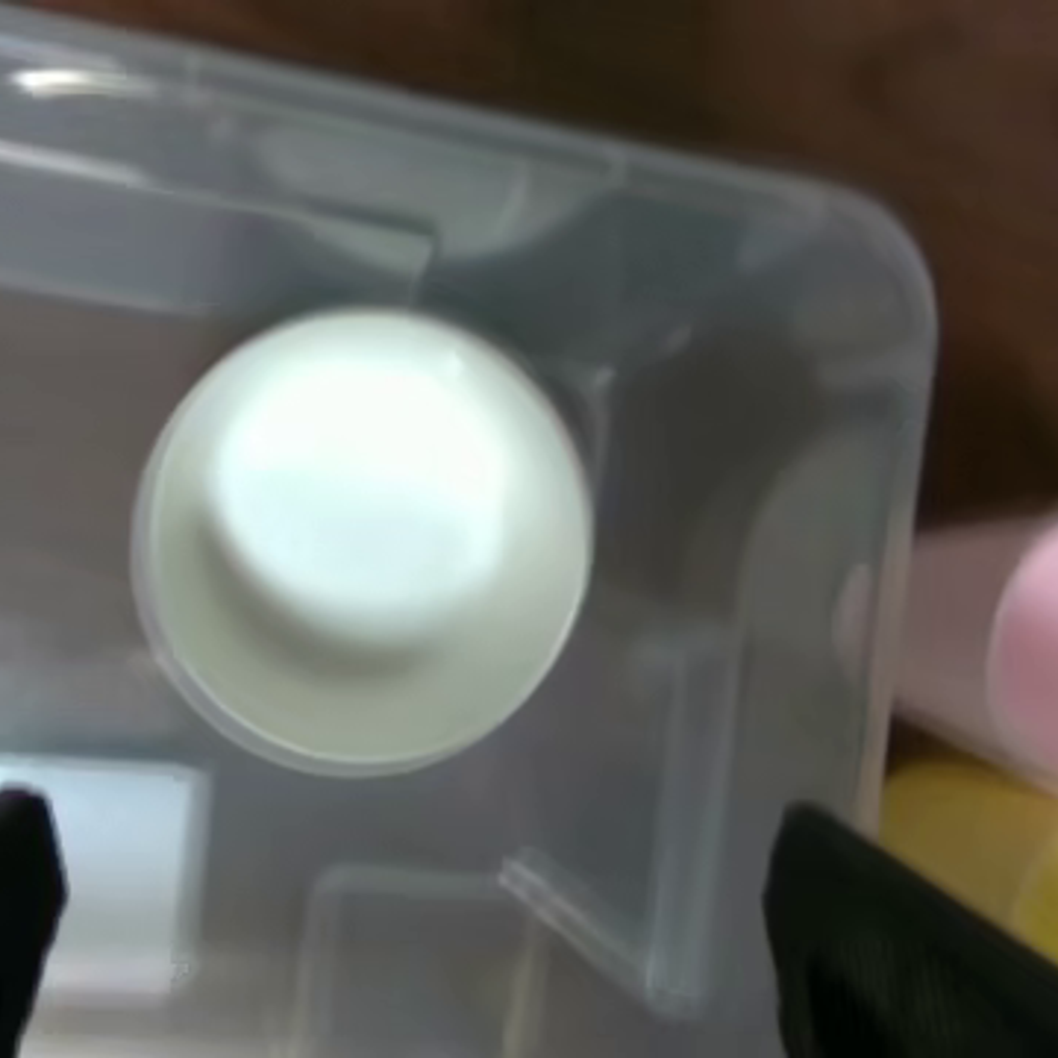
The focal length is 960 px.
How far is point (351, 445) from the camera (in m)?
0.279
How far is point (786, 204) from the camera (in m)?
0.194
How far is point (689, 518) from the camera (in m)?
0.276
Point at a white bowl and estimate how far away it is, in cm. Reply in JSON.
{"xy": [365, 501], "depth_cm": 29.1}
